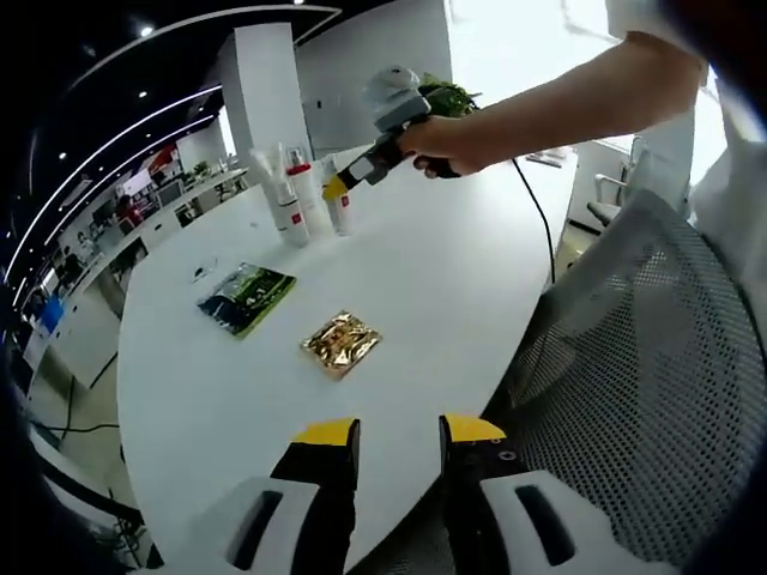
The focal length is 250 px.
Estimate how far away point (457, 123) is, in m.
0.211
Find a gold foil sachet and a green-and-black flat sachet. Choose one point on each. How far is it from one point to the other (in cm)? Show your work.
Gold foil sachet: pixel (340, 343), depth ≈ 24.6 cm
Green-and-black flat sachet: pixel (247, 295), depth ≈ 31.9 cm
Gap across the image ≈ 16.6 cm
Depth gap = 31.9 − 24.6 = 7.3 cm
Distance = √(gap across the image² + depth gap²) = √(16.6² + 7.3²) = 18.1 cm
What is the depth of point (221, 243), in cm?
48.8
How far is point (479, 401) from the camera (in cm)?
18.8
